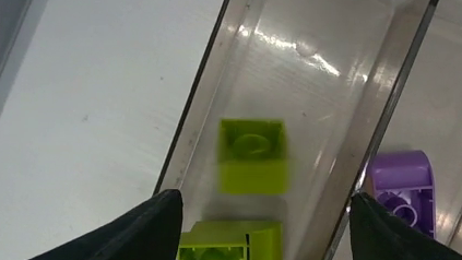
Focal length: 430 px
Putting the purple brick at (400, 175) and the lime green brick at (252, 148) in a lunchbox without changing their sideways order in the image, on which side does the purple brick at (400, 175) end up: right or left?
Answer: right
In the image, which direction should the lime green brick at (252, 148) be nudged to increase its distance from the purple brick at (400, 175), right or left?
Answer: left
